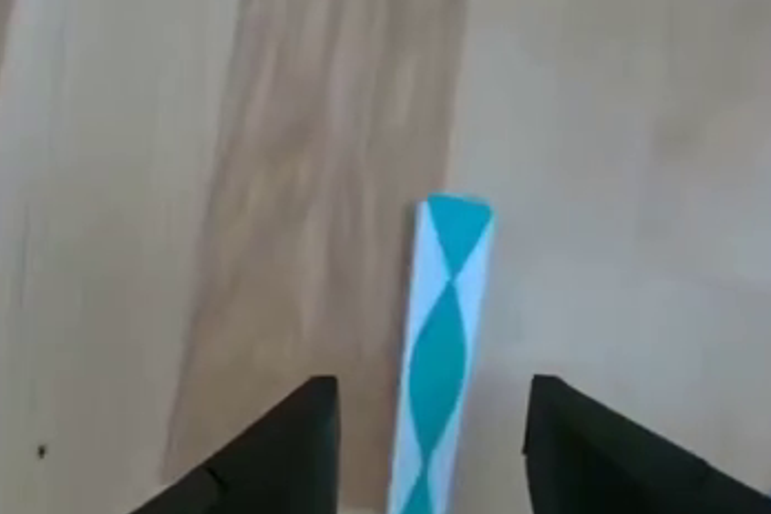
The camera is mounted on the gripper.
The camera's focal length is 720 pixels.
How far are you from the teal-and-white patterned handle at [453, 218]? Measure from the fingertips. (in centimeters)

4.6 cm

